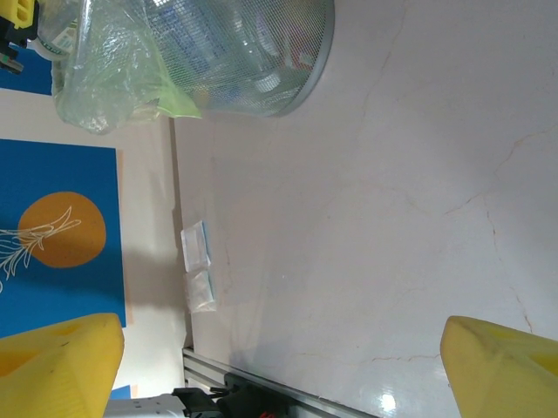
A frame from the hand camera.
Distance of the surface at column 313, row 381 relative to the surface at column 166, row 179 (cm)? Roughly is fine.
About 61 centimeters
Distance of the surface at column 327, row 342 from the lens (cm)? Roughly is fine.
About 45 centimeters
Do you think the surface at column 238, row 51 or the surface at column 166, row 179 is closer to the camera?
The surface at column 238, row 51
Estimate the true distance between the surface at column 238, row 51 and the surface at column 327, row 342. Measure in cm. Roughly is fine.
About 37 centimeters
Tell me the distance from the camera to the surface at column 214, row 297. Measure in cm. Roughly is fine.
About 69 centimeters
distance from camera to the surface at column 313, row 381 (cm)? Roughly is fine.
About 47 centimeters
